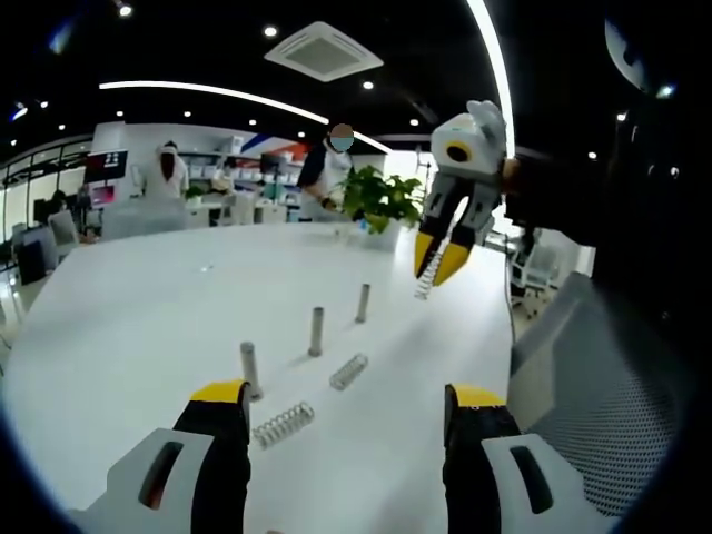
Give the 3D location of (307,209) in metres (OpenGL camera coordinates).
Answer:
(-0.339, 0.491, -1.682)

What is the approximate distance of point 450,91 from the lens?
242.3 centimetres

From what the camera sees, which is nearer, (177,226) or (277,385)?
(277,385)

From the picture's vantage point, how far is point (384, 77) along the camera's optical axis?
2.454m

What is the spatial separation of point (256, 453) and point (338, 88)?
4.195 metres

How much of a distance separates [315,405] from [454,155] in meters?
0.276

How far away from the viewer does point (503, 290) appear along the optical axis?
0.619 meters

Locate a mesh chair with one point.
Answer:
(622,379)

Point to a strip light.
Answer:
[201,88]

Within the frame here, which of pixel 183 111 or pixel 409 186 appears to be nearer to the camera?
pixel 409 186

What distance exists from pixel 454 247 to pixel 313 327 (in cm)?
17.0

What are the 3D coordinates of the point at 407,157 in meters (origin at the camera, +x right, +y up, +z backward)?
(1.257, 2.735, -4.862)

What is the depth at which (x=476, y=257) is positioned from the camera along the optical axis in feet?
3.771

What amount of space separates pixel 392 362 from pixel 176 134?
5.187m

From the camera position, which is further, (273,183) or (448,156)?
(273,183)

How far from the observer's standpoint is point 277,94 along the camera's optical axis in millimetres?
3029

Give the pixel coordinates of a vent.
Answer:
[323, 49]

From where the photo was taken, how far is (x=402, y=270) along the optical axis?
0.663 metres

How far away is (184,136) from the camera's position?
3.077 metres

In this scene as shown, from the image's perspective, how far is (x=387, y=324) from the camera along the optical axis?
0.355 metres

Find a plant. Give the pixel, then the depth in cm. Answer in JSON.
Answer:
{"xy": [378, 198], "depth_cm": 87.1}
